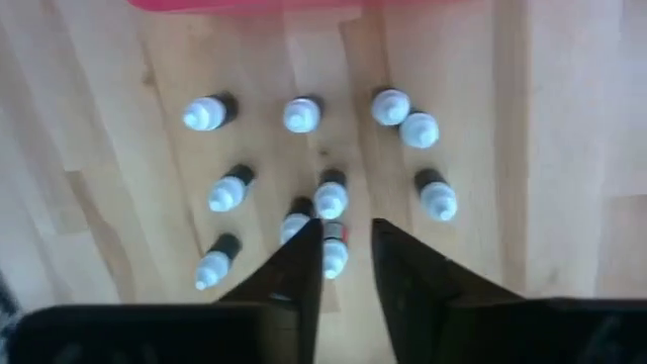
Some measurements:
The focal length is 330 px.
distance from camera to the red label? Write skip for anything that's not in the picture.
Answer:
8.6 inches
